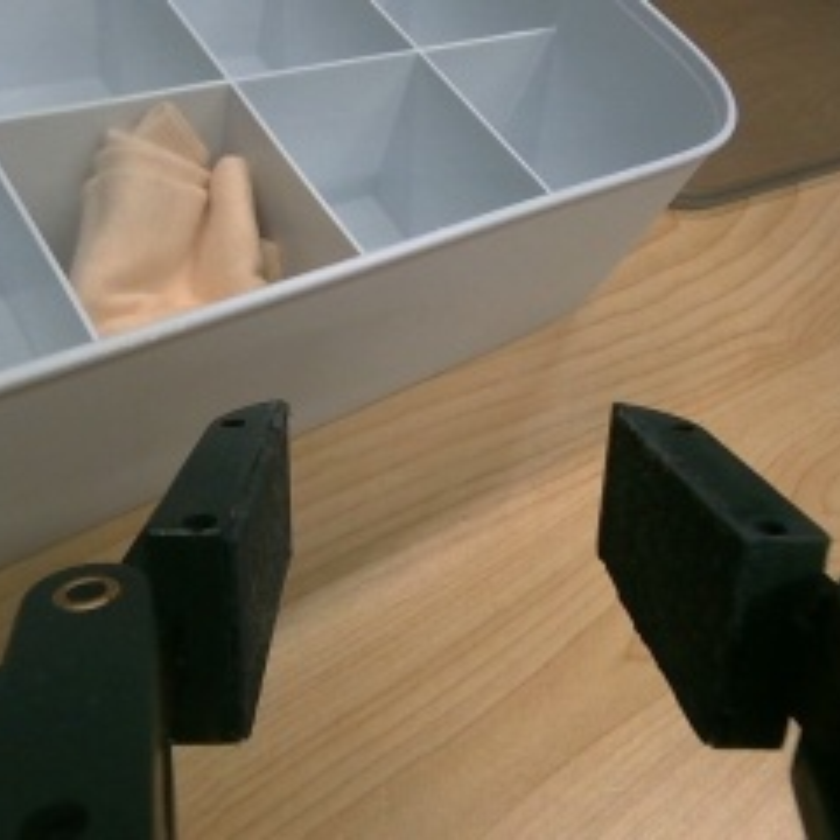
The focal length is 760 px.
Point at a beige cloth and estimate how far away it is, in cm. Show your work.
Pixel: (169, 250)
Opposite edges: (77, 243), (249, 181)
Apparent size = sqrt((249 - 77)^2 + (243 - 181)^2) = 183 px
Real size ≈ 4.3 cm
Distance from the camera = focal length * real size / apparent size = 760 * 4.3 / 183 = 17.9 cm
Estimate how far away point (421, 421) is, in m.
0.221
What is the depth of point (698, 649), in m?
0.078
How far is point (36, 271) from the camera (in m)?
0.156
